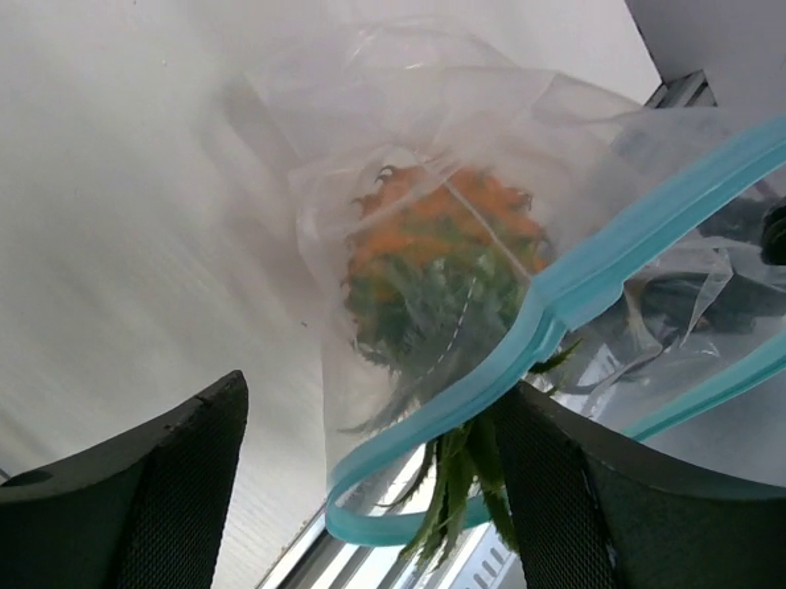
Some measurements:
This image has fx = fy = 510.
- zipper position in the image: [581, 277]
